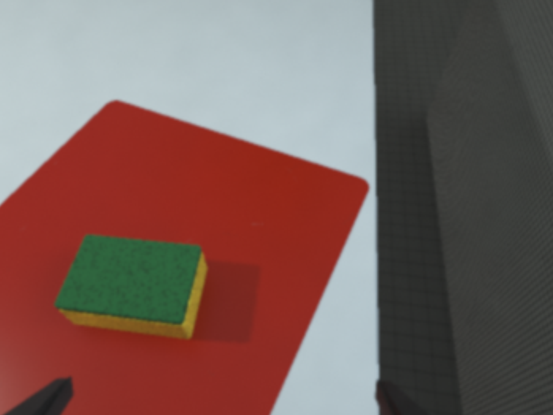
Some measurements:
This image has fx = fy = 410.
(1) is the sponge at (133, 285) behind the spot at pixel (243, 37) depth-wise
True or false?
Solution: False
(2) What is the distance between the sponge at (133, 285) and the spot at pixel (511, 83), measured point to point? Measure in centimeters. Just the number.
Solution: 90.4
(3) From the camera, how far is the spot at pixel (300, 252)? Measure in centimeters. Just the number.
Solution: 33.7
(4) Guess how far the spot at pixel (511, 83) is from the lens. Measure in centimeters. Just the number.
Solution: 89.3
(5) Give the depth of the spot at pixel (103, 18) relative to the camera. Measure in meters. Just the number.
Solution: 0.570
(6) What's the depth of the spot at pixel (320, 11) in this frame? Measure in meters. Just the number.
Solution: 0.565
